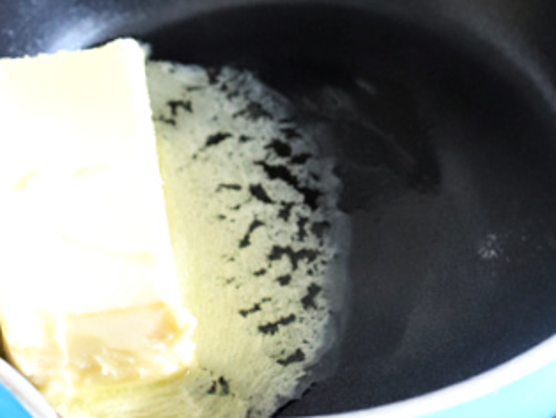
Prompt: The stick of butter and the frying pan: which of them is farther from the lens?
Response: The frying pan

